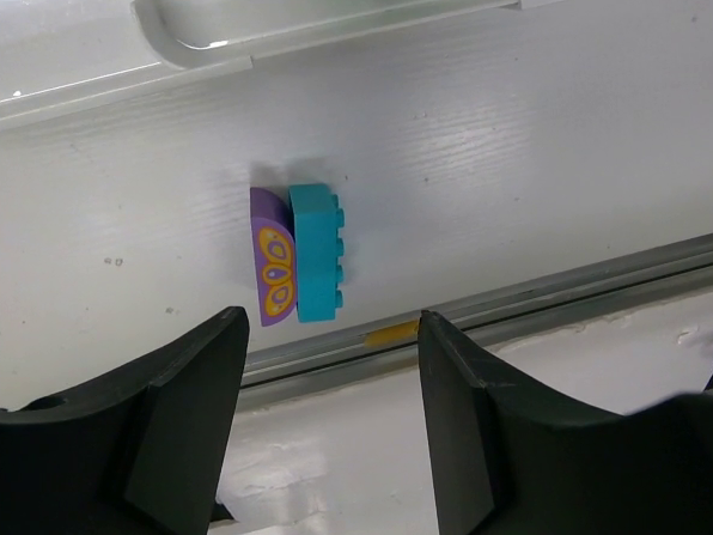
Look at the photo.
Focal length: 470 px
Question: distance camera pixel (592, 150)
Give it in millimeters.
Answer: 257 mm.

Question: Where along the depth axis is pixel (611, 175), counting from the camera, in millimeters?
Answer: Somewhere near 268 mm.

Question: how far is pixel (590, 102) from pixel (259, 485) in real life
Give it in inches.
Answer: That's roughly 13.3 in.

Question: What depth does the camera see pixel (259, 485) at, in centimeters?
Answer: 35.7 cm, roughly.

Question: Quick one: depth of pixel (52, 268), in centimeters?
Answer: Its depth is about 23.3 cm.

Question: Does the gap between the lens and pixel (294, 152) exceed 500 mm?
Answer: no

